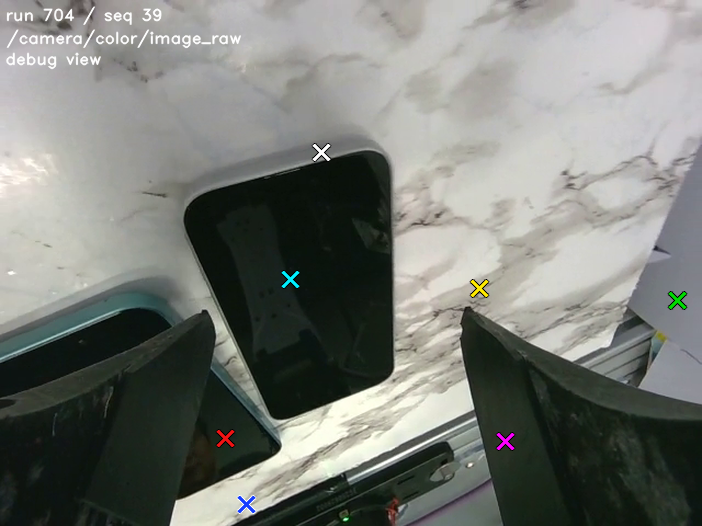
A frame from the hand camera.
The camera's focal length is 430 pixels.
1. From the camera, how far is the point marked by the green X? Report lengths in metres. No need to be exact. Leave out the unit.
0.33
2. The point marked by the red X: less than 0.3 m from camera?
yep
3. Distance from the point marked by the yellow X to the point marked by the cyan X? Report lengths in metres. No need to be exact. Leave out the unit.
0.11
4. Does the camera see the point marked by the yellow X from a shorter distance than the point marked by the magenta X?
nope
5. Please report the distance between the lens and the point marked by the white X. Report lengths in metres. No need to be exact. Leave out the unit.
0.15
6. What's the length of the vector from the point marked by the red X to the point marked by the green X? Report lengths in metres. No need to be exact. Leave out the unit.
0.35
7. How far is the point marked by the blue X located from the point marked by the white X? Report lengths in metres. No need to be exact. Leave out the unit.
0.26
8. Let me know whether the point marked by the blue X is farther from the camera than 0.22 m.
yep
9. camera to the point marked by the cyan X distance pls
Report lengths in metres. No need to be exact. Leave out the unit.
0.17
